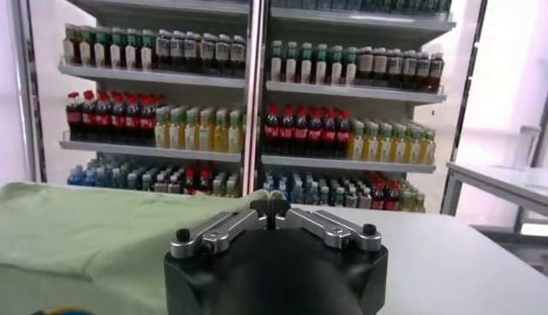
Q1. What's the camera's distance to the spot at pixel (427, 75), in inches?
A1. 54.9

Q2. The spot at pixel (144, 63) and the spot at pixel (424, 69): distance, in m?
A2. 1.362

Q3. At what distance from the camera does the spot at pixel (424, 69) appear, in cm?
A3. 138.3

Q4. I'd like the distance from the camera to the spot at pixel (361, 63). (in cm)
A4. 138.0

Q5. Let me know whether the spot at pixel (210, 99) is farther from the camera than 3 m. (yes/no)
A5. No

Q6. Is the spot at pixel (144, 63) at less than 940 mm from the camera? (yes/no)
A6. No

